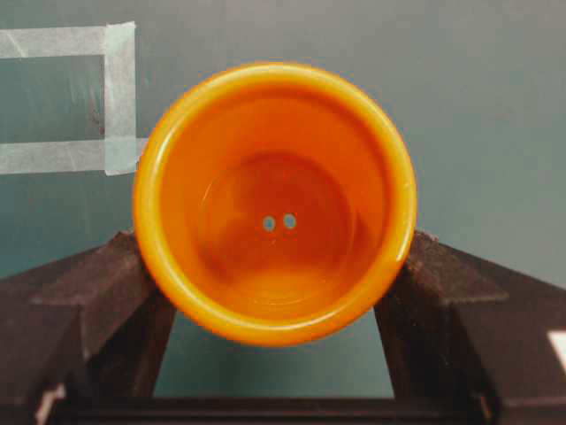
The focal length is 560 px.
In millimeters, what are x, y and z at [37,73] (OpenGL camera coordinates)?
(-91, 52, -216)

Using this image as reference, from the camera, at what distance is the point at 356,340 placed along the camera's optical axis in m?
0.210

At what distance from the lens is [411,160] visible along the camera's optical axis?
0.219 metres

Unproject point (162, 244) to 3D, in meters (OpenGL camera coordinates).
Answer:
(-0.022, -0.007, -0.111)

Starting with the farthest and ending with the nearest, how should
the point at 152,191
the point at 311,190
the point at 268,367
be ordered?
1. the point at 268,367
2. the point at 311,190
3. the point at 152,191

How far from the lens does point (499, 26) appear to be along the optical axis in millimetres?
227

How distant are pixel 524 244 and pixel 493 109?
0.178ft

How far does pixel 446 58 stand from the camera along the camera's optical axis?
0.736 ft

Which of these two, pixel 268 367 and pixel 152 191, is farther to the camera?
pixel 268 367

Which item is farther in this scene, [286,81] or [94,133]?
[94,133]

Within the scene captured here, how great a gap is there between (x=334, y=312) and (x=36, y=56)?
6.64 inches

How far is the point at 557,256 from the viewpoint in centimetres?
21.5

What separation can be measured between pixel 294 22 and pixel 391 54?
0.040 meters

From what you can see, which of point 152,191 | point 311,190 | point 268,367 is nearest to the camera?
point 152,191

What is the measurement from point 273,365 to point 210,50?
12.3cm

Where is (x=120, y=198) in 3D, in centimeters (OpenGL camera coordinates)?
(-5.7, 0.4, -21.2)

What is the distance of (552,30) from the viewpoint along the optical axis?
0.748ft

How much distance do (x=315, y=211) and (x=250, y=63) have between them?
8.8 centimetres

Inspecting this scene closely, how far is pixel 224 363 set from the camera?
207mm

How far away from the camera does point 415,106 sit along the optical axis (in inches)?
8.71

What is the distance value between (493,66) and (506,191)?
5.1 centimetres

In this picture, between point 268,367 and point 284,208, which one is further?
point 268,367

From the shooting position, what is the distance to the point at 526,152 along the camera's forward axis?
220 mm
